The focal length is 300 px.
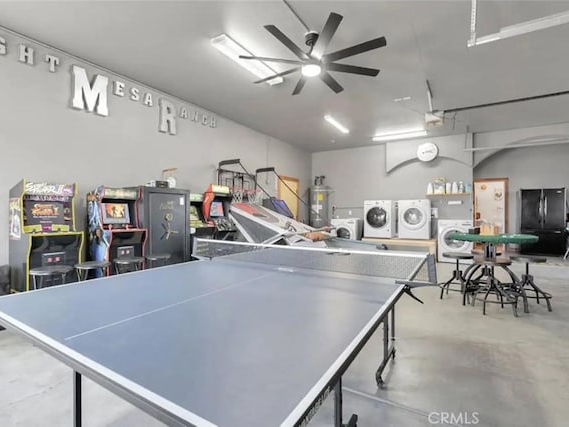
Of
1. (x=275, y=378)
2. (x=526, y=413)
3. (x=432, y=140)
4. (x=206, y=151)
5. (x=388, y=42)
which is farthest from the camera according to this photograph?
(x=432, y=140)

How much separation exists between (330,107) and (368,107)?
0.80m

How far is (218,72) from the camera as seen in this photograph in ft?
15.5

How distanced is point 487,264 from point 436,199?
17.3ft

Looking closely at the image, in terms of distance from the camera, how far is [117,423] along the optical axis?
1.92 m

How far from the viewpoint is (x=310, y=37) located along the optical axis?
10.4 ft

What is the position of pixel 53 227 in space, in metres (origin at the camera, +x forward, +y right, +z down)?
(3.64, -2.88, 0.17)

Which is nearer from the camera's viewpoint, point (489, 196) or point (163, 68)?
point (163, 68)

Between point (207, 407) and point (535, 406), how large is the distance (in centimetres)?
257

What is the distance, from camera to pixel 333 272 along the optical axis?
2256mm

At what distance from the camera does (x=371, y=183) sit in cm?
998

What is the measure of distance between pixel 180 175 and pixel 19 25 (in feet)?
9.99

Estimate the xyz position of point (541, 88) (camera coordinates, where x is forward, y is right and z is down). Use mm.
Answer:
(5532, 4551, -2219)

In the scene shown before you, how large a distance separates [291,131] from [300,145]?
169 centimetres

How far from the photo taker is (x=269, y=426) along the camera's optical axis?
65 cm

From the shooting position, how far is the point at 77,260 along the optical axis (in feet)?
12.7

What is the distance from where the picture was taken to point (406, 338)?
333cm

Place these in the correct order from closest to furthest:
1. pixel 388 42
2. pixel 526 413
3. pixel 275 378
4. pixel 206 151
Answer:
1. pixel 275 378
2. pixel 526 413
3. pixel 388 42
4. pixel 206 151

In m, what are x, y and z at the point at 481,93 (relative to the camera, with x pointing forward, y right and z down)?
(5.73, 3.64, -2.22)

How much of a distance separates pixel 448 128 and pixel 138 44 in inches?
297

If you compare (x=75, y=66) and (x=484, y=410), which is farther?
(x=75, y=66)

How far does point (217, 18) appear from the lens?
3439mm

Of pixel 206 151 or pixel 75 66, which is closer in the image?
pixel 75 66
